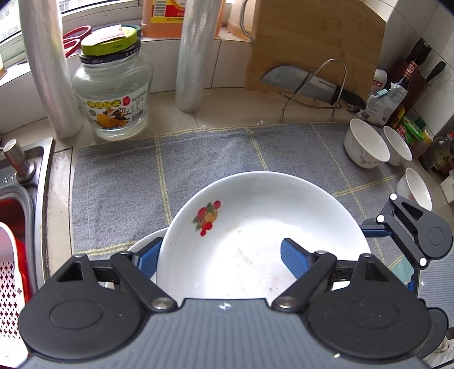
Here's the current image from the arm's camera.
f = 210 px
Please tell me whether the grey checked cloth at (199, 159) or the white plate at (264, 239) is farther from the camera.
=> grey checked cloth
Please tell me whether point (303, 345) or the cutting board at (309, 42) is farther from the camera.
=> cutting board at (309, 42)
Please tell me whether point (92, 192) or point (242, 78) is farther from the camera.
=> point (242, 78)
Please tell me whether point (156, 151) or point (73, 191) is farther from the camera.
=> point (156, 151)
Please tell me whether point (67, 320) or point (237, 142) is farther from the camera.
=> point (237, 142)
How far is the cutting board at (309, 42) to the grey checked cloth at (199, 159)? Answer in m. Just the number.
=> 0.281
